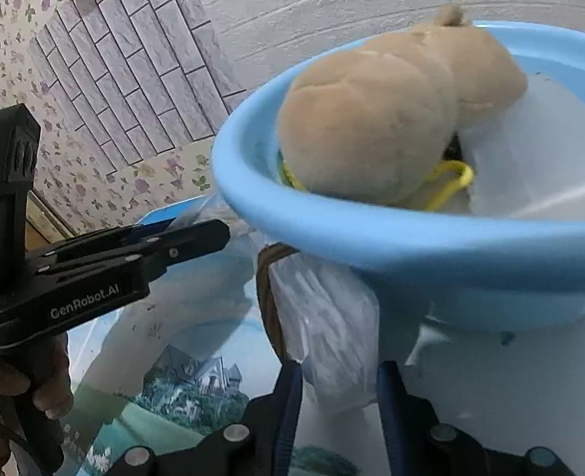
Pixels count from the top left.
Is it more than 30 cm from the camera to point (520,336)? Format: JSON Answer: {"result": false}
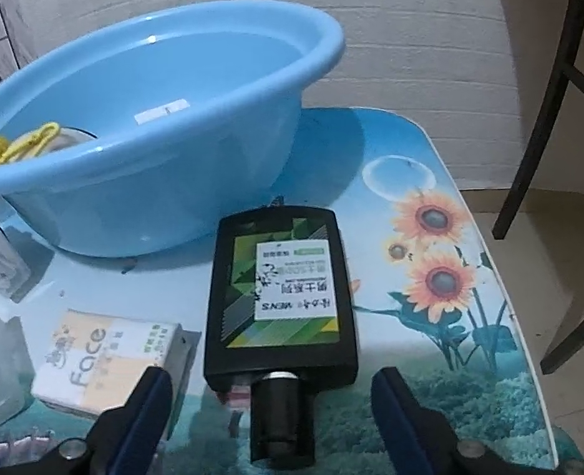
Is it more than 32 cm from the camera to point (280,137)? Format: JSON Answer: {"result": false}
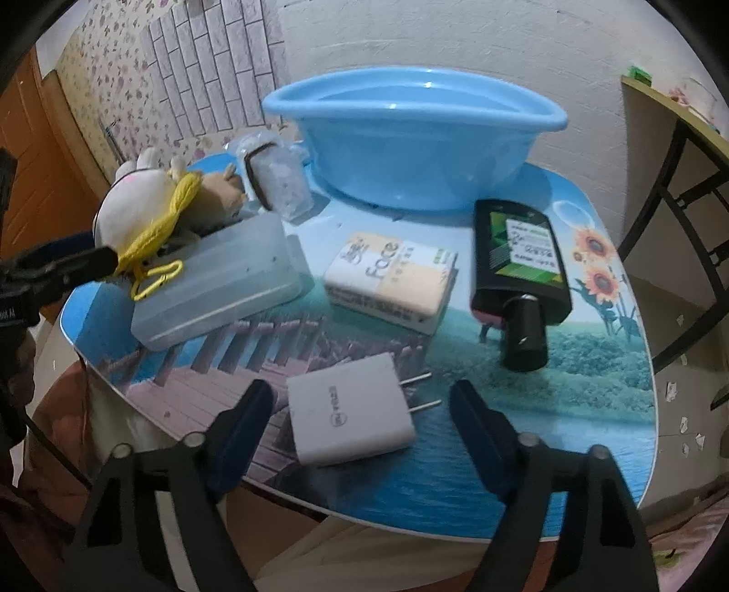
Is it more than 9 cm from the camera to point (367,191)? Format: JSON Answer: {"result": true}
